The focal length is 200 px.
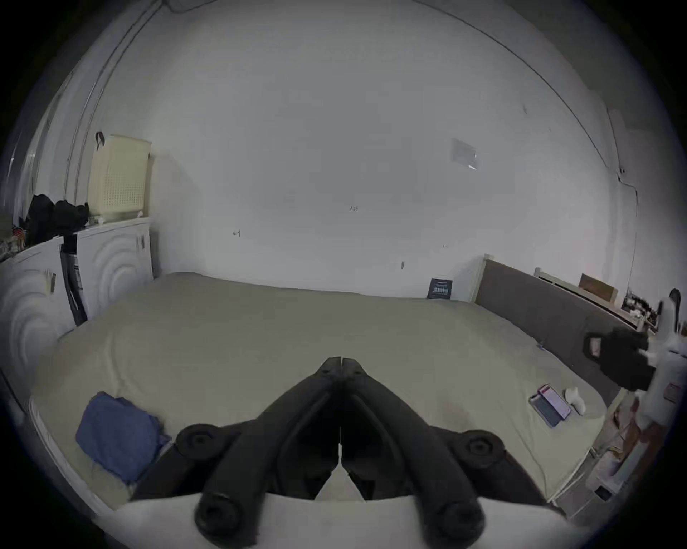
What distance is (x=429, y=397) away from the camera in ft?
1.456

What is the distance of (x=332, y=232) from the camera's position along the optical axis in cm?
108.6

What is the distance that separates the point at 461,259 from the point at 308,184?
106.8 cm

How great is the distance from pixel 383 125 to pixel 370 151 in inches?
7.31

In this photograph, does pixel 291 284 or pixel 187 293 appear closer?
pixel 187 293

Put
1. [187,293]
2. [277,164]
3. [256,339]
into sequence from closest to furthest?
[256,339] → [187,293] → [277,164]

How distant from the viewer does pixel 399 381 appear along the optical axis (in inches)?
19.84

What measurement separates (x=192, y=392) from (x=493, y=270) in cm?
153.4

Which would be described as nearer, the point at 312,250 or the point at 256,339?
the point at 256,339

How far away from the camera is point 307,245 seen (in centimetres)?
109.1

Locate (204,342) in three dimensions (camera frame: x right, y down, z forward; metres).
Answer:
(-0.424, 0.207, 0.503)

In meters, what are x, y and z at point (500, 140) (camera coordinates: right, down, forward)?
(1.170, -1.013, 0.986)

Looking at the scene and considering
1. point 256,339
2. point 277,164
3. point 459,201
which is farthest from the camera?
point 459,201

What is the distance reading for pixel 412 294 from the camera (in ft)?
4.080

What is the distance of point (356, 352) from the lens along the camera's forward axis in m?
0.616

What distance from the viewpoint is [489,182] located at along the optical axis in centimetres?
108.0

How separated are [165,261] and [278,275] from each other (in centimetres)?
82.5

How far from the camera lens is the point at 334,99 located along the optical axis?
85.5 centimetres

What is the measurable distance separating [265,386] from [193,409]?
18.6cm

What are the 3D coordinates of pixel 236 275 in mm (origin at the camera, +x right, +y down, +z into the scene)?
(-635, 0, 1091)

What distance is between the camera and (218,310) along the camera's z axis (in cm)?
70.2

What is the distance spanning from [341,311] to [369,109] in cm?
111.5
